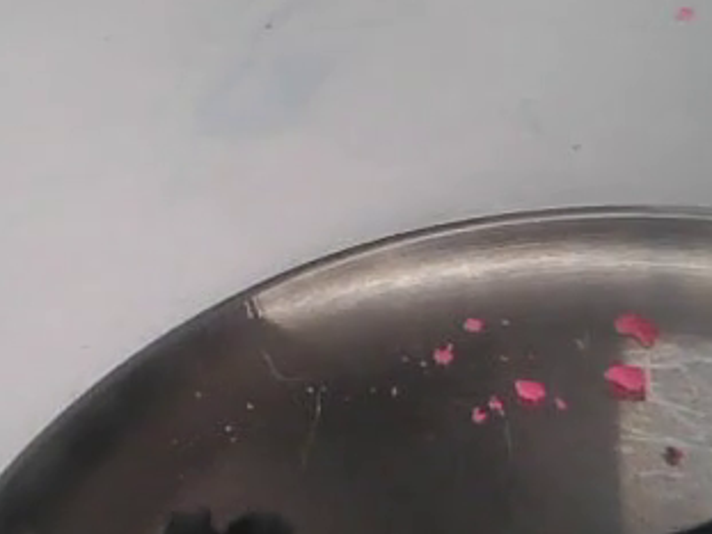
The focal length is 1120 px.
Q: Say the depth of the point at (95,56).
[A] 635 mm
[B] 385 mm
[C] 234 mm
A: [B]
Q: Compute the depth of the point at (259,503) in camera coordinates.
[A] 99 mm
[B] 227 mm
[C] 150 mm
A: [B]
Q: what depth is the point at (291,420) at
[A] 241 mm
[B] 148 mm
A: [A]
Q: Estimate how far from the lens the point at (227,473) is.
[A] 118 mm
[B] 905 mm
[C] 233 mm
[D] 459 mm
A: [C]
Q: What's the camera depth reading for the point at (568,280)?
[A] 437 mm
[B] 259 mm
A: [B]
